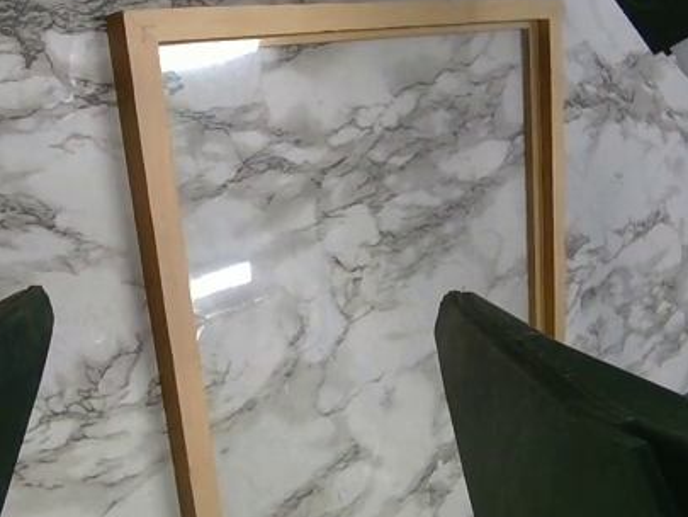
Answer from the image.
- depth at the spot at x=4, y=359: 11.7 cm
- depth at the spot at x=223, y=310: 35.8 cm
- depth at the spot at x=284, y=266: 38.0 cm
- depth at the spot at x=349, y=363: 42.6 cm
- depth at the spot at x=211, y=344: 35.6 cm
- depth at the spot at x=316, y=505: 42.7 cm
